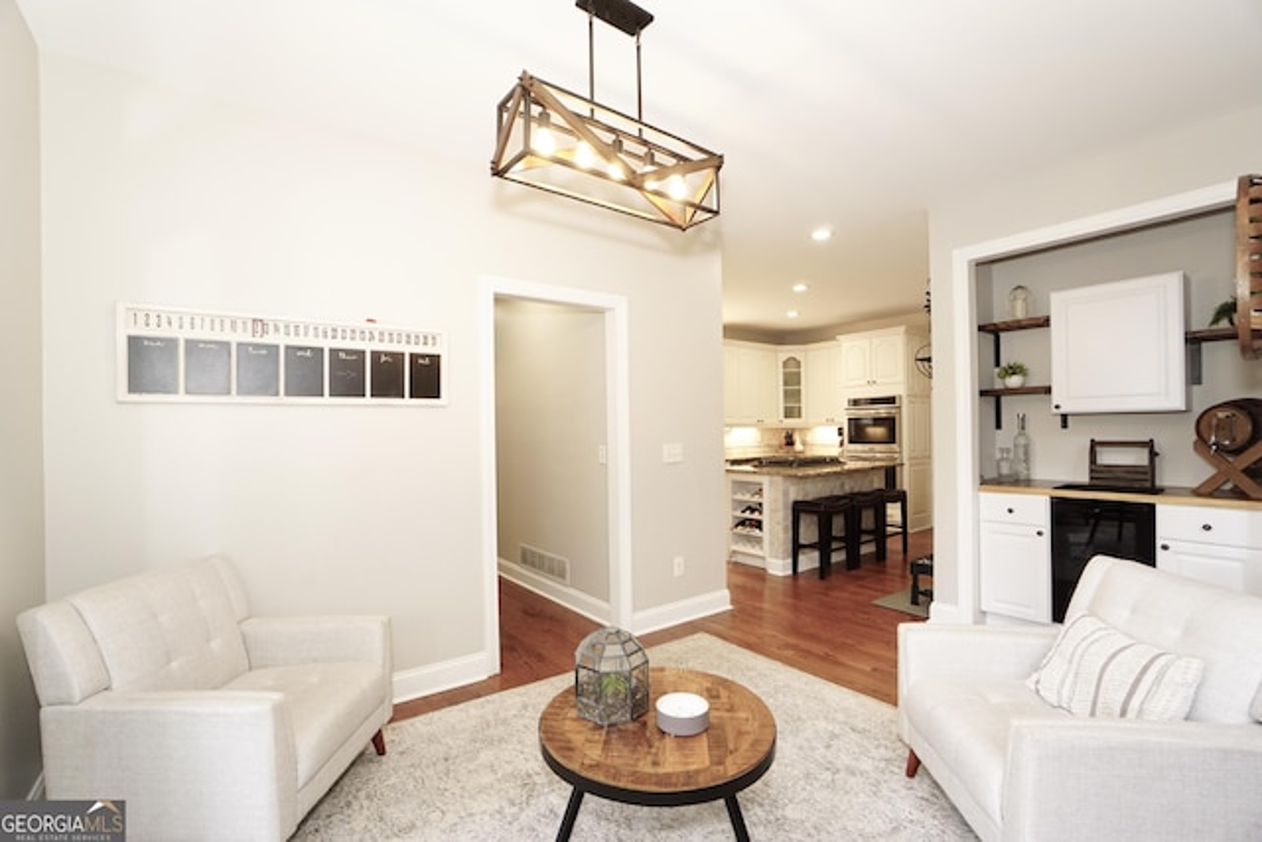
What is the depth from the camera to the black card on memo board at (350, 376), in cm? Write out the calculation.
Edges: (347, 348), (347, 398)
True size across the line of sight ≈ 22.6 cm
Size in pixels = 398 − 348 = 50 px
Focal length ≈ 600 px
Depth = focal length × true size ÷ size in pixels = 600 × 22.6 ÷ 50 = 271.2 cm
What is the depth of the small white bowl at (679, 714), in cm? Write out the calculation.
Edges: (655, 714), (709, 714)
True size across the line of sight ≈ 15.9 cm
Size in pixels = 709 − 655 = 54 px
Depth = focal length × true size ÷ size in pixels = 600 × 15.9 ÷ 54 = 176.7 cm
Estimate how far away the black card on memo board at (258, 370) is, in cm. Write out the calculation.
Edges: (258, 343), (258, 397)
True size across the line of sight ≈ 22.7 cm
Size in pixels = 397 − 343 = 54 px
Depth = focal length × true size ÷ size in pixels = 600 × 22.7 ÷ 54 = 252.2 cm
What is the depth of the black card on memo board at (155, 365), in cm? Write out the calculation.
Edges: (152, 336), (152, 395)
True size across the line of sight ≈ 22.7 cm
Size in pixels = 395 − 336 = 59 px
Depth = focal length × true size ÷ size in pixels = 600 × 22.7 ÷ 59 = 230.8 cm
